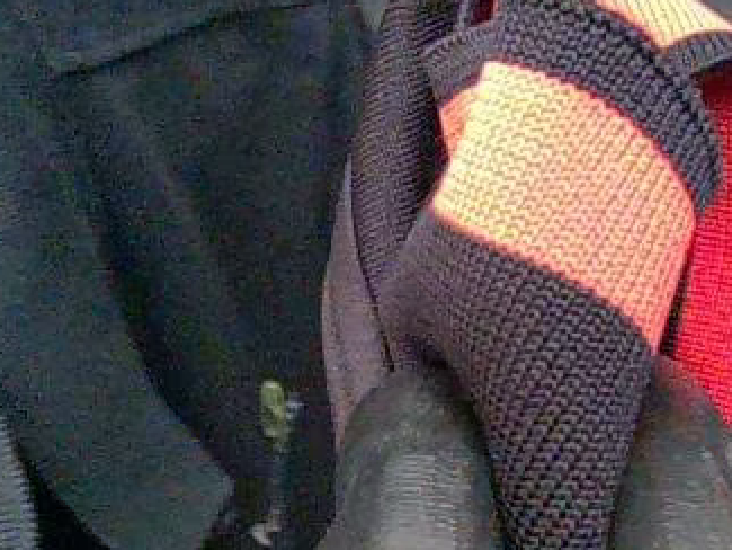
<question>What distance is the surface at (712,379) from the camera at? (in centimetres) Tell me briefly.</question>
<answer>In this image, the depth of the surface at (712,379) is roughly 10.1 centimetres.</answer>
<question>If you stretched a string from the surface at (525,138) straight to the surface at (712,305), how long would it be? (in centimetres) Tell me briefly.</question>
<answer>The surface at (525,138) and the surface at (712,305) sit about 4.5 centimetres from each other.</answer>
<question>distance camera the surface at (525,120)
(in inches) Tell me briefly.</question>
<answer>The distance from the camera to the surface at (525,120) is 2.7 inches.</answer>
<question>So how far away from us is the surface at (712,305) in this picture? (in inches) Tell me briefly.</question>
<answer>The camera is separated from the surface at (712,305) by 4.0 inches.</answer>
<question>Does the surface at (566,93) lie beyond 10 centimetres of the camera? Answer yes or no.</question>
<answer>no</answer>
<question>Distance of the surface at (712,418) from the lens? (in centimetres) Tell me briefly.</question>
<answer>The estimated depth of the surface at (712,418) from the camera is 7.2 centimetres.</answer>
